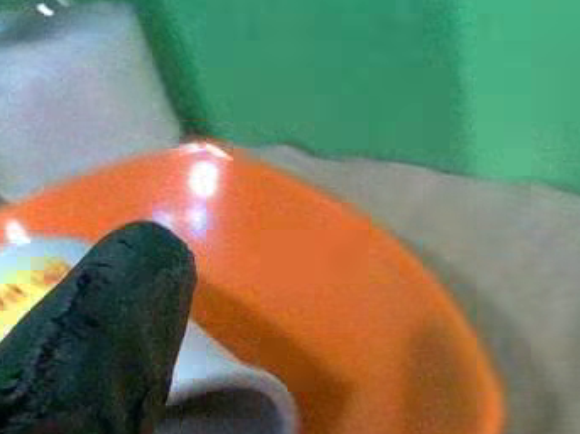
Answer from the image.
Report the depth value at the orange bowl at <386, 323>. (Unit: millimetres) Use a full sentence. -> Measured from the camera, the orange bowl at <386, 323> is 200 millimetres away.
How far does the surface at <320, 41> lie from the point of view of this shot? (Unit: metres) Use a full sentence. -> In camera coordinates, the surface at <320, 41> has a depth of 0.303 metres.
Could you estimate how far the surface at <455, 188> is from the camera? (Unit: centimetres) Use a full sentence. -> The surface at <455, 188> sits 30.9 centimetres from the camera.
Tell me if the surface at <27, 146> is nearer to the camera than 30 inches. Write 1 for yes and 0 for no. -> 1
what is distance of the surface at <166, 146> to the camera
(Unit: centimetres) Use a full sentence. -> Along the camera's viewing axis, the surface at <166, 146> is 39.1 centimetres out.
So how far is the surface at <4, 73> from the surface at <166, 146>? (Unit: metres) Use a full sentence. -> The 3D distance between the surface at <4, 73> and the surface at <166, 146> comes to 0.092 metres.
